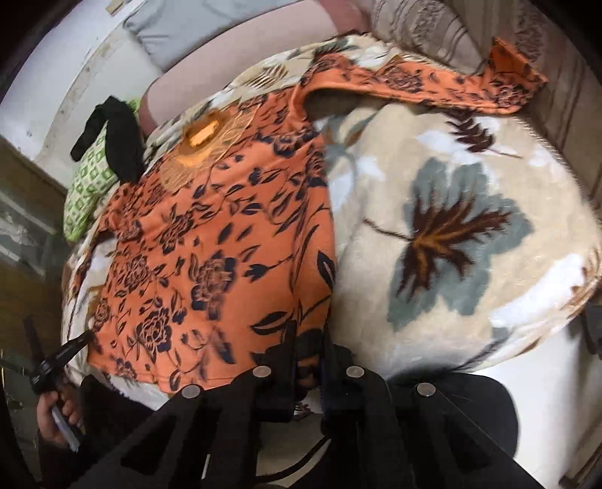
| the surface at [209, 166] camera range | 0.335 m |
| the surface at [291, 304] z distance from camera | 0.182 m |
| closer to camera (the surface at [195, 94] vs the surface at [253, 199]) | The surface at [253, 199] |
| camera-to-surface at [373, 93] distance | 0.207 m |
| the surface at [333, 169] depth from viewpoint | 0.228 m |
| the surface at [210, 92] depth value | 0.496 m |
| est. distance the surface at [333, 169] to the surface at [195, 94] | 0.604 m |
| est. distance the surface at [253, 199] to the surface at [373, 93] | 0.191 m |
